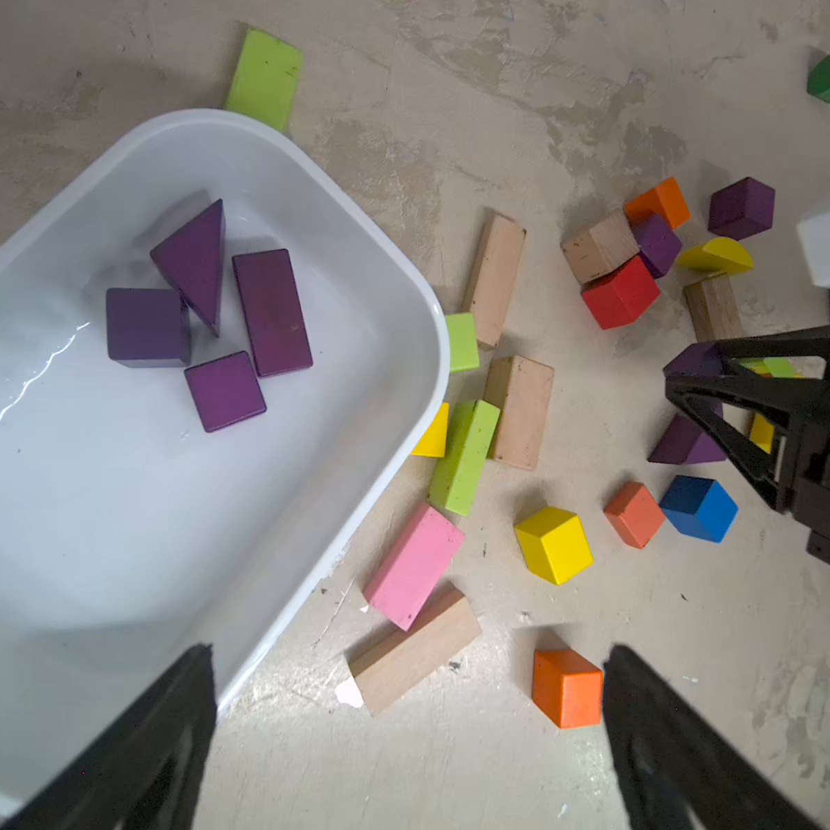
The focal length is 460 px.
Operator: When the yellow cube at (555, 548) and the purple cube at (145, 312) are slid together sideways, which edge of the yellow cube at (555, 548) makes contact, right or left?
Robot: left
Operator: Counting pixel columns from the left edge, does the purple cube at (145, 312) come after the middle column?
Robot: no
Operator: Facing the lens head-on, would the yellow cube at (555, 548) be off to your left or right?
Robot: left
